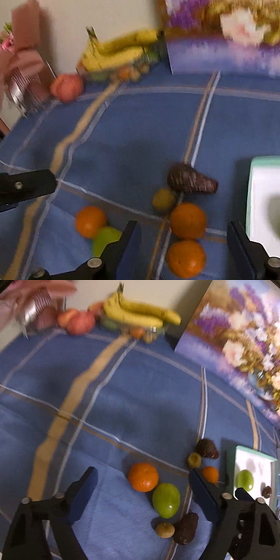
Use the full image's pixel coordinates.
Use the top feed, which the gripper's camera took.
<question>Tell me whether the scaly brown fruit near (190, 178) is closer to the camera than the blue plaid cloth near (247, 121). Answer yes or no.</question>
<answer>Yes.</answer>
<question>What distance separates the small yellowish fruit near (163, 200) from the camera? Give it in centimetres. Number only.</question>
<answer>18.9</answer>
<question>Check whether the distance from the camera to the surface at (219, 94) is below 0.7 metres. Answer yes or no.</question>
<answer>Yes.</answer>
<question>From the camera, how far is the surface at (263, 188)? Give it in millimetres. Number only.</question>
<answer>167</answer>
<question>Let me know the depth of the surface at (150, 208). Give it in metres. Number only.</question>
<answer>0.205</answer>
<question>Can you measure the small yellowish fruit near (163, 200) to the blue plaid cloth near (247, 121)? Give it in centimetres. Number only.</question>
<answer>15.3</answer>
